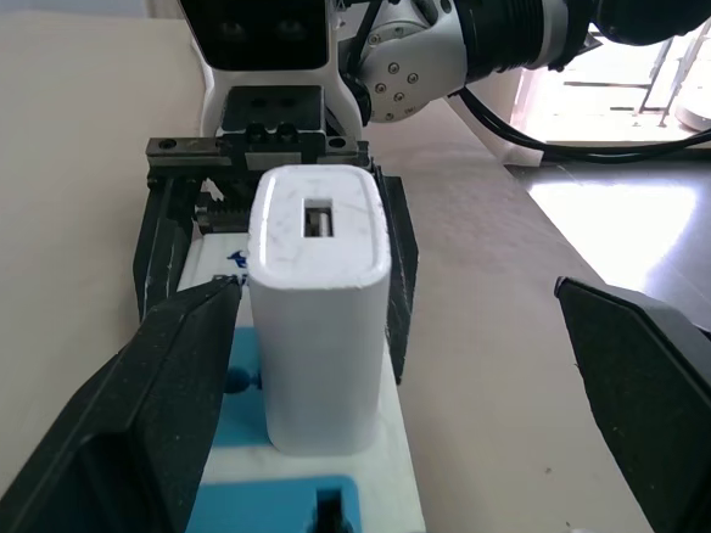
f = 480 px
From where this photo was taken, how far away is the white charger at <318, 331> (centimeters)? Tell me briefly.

About 8.3cm from the camera.

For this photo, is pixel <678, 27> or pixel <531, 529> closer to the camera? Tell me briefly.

I'd say pixel <531, 529>.

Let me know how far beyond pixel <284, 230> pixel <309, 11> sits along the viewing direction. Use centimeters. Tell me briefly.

Depth difference is 4.7cm.

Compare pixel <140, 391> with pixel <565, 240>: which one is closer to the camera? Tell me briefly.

Pixel <140, 391> is closest.

